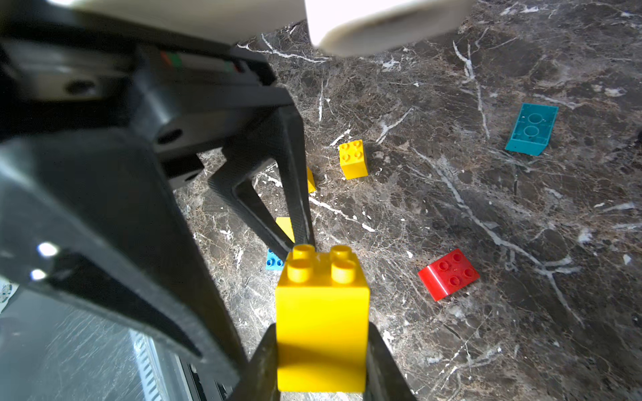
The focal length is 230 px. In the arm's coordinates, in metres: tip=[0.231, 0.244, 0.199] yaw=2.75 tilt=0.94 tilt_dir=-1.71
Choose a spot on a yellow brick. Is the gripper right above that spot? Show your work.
Yellow brick: pixel (321, 312)
Spot straight below the gripper: (319, 334)
Error right in the image ≈ 0.008 m
Error up in the image ≈ 0.008 m
Image right, in the arm's axes = (cos(yaw), sin(yaw)) = (cos(2.75), sin(2.75)) = (-0.924, 0.382)
Image up, in the arm's axes = (-sin(yaw), cos(yaw)) = (-0.382, -0.924)
Move = error right × image right + error up × image up = 0.008 × (-0.924, 0.382) + 0.008 × (-0.382, -0.924) = (-0.010, -0.004) m
Goal = tip + move = (0.231, 0.244) + (-0.010, -0.004) = (0.221, 0.240) m
Length of the move = √((-0.010)² + (-0.004)²) = 0.011 m
Lined up (within 0.02 m)? 0.011 < 0.02, so yes
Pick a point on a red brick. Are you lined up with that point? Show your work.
Red brick: pixel (448, 274)
Spot straight below the gripper: (319, 334)
Error right in the image ≈ 0.084 m
Error up in the image ≈ 0.046 m
Image right, in the arm's axes = (cos(yaw), sin(yaw)) = (cos(2.75), sin(2.75)) = (-0.924, 0.382)
Image up, in the arm's axes = (-sin(yaw), cos(yaw)) = (-0.382, -0.924)
Move = error right × image right + error up × image up = 0.084 × (-0.924, 0.382) + 0.046 × (-0.382, -0.924) = (-0.095, -0.010) m
Goal = tip + move = (0.231, 0.244) + (-0.095, -0.010) = (0.136, 0.234) m
Length of the move = √((-0.095)² + (-0.010)²) = 0.096 m
Lined up (within 0.02 m)? 0.096 ≥ 0.02, so no
